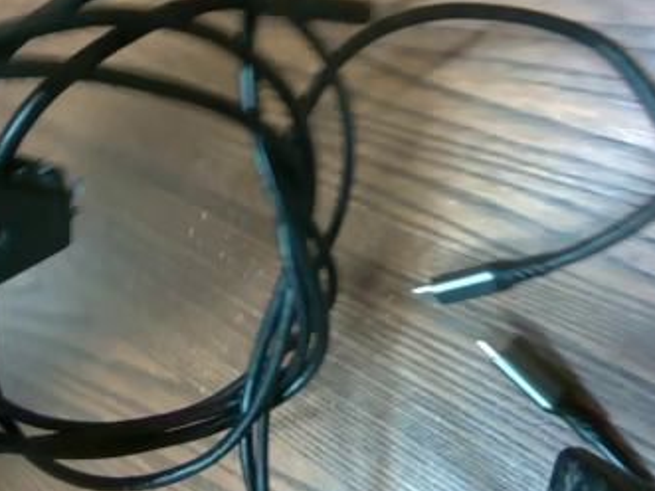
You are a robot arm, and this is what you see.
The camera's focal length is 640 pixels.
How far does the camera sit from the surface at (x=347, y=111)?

24.3 centimetres.

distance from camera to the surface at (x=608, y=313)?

20.4 centimetres.

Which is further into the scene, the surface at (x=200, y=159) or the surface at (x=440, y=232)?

The surface at (x=200, y=159).

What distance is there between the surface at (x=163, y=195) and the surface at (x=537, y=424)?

18.3 centimetres.

